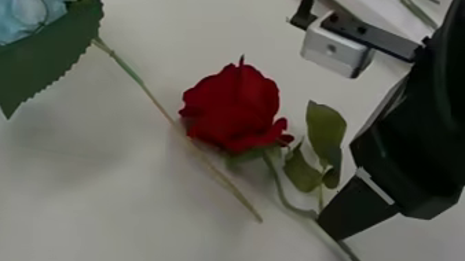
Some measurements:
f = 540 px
Give me the range from the camera to the red rose. Measure in cm. Just the number.
Answer: 41.3
How wide is the red rose, for grasping purposes, in cm? Just the number.
Answer: 8.3
